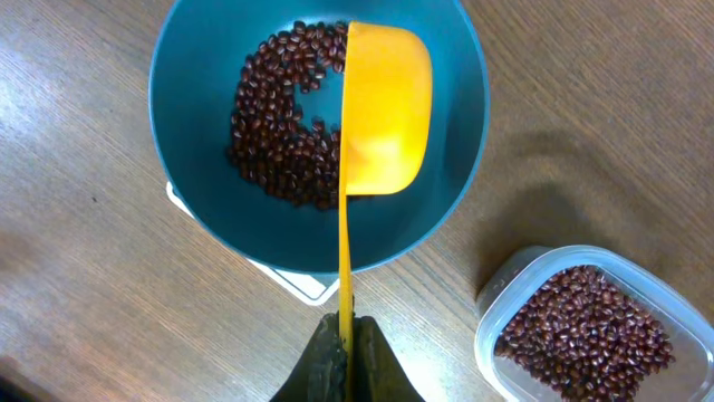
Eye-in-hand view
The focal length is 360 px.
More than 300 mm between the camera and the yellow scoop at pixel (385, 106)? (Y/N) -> N
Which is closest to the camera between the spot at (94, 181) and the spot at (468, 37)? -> the spot at (468, 37)
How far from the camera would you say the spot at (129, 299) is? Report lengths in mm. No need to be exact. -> 314 mm
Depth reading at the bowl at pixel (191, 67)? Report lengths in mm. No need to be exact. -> 197 mm
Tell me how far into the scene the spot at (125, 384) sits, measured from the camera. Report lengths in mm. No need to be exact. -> 331 mm
